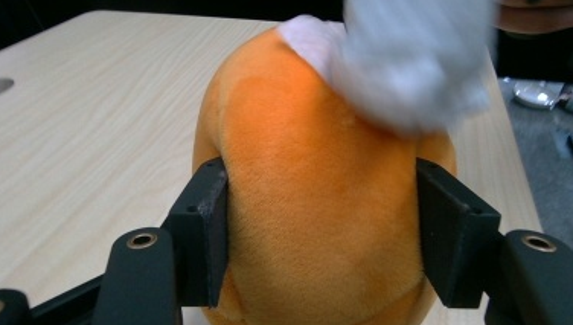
Of the spot at column 66, row 110 and the spot at column 436, row 241, the one nearer the lens is the spot at column 436, row 241.
The distance from the camera to the spot at column 352, row 157 comes out to 3.3 inches.
Ranking the spot at column 89, row 61 and the spot at column 192, row 226 by depth, the farther comes out as the spot at column 89, row 61.
